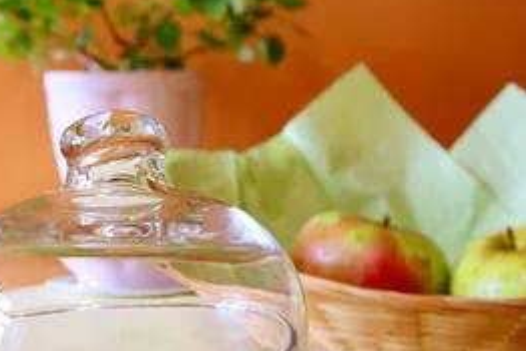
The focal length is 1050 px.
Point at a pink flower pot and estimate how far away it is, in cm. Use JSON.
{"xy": [139, 99], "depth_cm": 68.0}
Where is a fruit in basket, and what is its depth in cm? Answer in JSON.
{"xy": [370, 253], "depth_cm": 47.1}
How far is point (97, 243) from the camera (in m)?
0.31
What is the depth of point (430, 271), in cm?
47.4
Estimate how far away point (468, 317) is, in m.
0.40
